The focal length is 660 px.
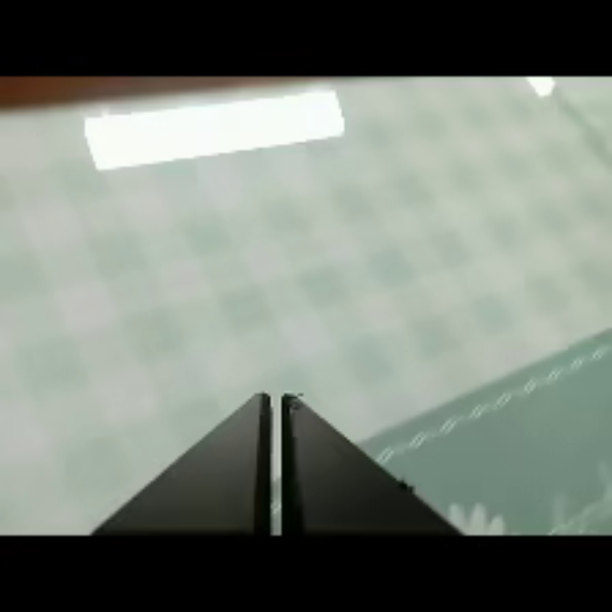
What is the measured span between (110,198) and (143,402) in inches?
6.47

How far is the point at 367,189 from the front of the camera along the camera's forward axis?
59.7cm

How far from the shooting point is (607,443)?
0.583 m

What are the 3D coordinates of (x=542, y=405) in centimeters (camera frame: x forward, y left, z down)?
(57.5, -22.5, 7.8)

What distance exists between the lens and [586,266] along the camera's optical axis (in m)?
0.661

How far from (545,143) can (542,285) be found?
0.178m

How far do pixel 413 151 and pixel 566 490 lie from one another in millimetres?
336

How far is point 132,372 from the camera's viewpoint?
0.458 m

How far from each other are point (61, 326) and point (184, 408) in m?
0.102

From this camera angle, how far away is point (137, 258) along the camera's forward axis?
49.6 cm

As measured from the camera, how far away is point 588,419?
0.587 m

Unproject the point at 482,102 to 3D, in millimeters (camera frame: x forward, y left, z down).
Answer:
(696, -209, -228)

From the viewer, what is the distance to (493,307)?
598 mm

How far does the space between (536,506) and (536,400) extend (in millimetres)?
94

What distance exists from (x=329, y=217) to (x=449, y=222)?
0.125 m

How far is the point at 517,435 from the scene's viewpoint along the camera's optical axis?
1.814 feet

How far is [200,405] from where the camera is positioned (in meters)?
0.466

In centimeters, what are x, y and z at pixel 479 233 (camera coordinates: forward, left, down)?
(62.6, -18.5, -7.9)
